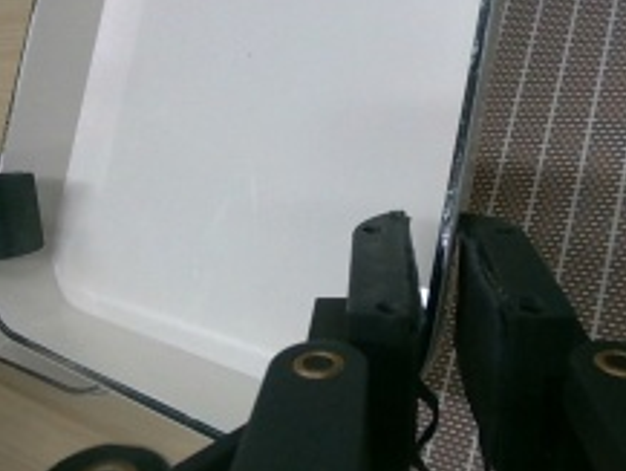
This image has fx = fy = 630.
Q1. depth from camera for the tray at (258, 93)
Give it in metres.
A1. approximately 0.165 m

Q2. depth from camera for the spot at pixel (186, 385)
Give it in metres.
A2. approximately 0.148 m

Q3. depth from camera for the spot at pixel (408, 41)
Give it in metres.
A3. approximately 0.128 m

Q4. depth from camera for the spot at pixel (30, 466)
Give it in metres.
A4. approximately 0.269 m

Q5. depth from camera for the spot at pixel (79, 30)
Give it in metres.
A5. approximately 0.199 m

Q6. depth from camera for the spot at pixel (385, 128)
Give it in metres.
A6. approximately 0.131 m

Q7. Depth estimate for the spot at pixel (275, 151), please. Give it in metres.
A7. approximately 0.159 m

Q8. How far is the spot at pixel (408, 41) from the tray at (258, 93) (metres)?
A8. approximately 0.050 m

